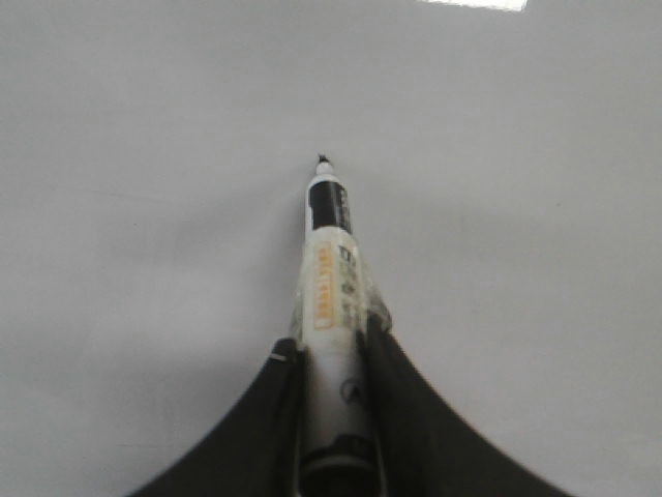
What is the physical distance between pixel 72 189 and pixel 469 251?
0.17m

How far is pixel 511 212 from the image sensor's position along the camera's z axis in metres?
0.20

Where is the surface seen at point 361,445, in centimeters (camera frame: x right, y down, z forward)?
(0.6, 3.9, 9.5)

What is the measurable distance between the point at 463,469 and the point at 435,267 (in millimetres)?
154

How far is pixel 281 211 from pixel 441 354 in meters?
0.10

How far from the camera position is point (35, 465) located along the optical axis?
0.913 feet

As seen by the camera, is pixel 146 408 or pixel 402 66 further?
pixel 146 408

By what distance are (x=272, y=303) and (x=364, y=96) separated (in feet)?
0.32

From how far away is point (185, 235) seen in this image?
0.22 metres

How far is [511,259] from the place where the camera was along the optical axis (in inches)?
8.38

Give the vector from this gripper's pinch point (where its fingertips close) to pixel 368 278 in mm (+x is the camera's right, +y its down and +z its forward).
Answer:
(14, -14, 99)

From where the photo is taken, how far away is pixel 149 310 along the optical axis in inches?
9.20

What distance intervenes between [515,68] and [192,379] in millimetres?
196

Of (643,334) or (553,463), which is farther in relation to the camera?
(553,463)

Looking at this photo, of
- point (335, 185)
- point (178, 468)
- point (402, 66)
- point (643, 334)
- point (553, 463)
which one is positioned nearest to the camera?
point (178, 468)

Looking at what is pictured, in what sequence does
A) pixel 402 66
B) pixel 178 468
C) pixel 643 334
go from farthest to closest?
pixel 643 334, pixel 402 66, pixel 178 468

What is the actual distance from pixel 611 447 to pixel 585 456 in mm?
13

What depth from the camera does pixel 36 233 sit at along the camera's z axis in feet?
0.73

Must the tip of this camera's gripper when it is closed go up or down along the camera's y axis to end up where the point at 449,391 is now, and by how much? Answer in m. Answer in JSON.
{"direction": "down", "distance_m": 0.041}

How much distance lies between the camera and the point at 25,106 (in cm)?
20.1

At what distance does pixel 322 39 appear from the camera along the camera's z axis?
18.5 cm

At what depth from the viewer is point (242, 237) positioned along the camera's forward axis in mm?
217

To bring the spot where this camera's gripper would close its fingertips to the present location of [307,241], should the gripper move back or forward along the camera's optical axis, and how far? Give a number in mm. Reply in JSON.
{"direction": "forward", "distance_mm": 26}

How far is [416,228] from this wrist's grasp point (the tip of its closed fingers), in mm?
106

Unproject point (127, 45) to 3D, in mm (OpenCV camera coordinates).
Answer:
(-74, -71, 190)

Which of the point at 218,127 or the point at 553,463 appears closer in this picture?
the point at 218,127

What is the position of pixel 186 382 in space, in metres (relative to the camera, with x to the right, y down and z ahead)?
(-0.068, 0.071, 0.248)
